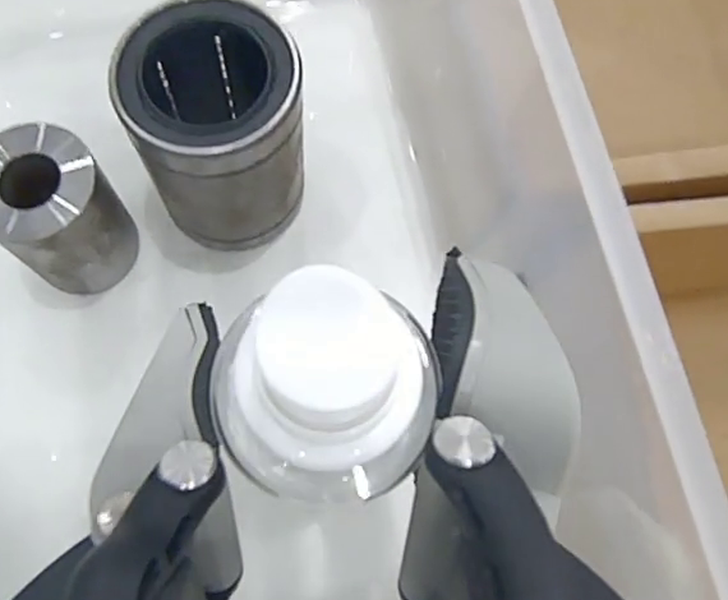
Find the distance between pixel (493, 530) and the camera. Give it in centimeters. 7.8 centimeters
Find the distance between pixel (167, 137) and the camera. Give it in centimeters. 15.6 centimeters
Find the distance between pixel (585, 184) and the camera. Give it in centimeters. 13.1 centimeters
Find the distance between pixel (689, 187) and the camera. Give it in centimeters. 17.1 centimeters
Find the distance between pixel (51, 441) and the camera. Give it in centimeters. 20.0 centimeters
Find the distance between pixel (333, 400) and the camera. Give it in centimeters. 9.3 centimeters
